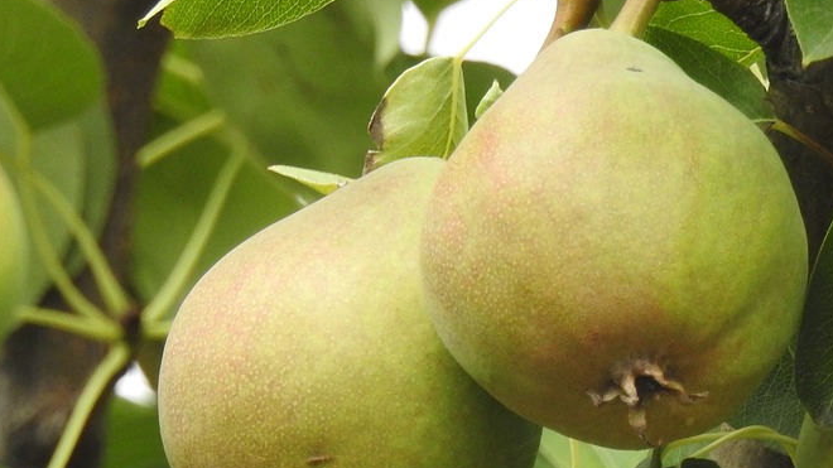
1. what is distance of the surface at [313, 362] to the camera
52.6 centimeters.
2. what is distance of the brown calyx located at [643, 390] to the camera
50.9 centimeters.
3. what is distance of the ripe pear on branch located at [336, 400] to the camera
52.5 centimeters.
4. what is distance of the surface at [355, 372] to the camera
52.6 centimeters.
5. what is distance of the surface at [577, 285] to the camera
49.5 centimeters.
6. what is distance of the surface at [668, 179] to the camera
49.8 centimeters.
